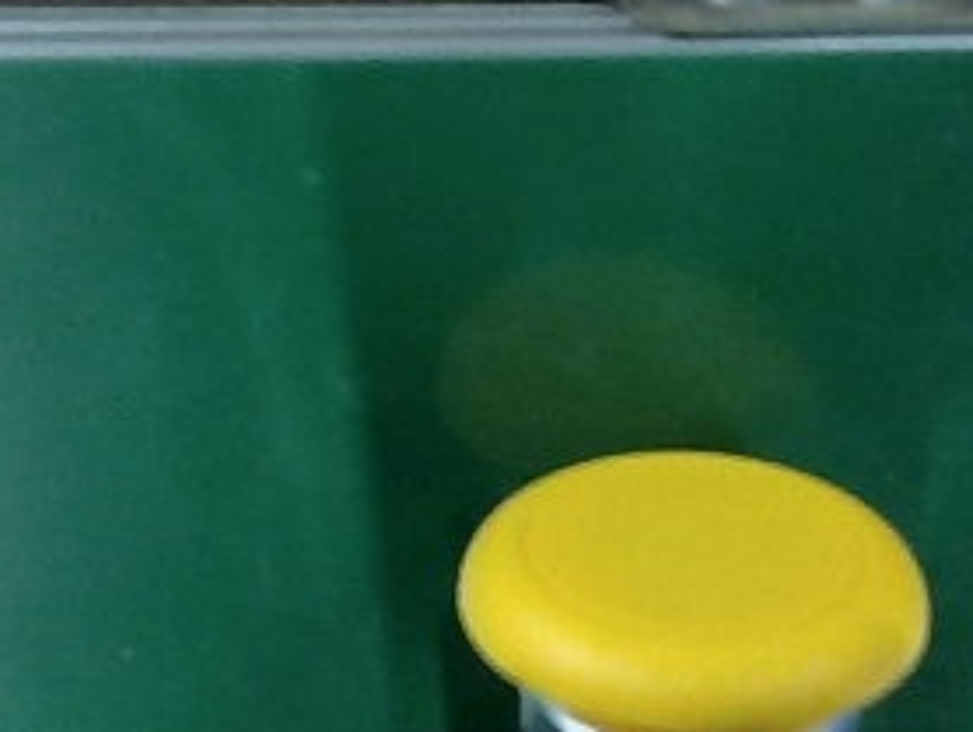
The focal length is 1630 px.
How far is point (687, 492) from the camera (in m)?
0.149
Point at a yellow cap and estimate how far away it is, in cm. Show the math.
Position in the image: (694, 600)
Opposite edges: (460, 604), (929, 604)
Apparent size = 929 − 460 = 469 px
True size ≈ 4.1 cm
Depth = focal length × true size ÷ apparent size = 1630 × 4.1 ÷ 469 = 14.2 cm
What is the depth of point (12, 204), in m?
0.144
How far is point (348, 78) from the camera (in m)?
0.143
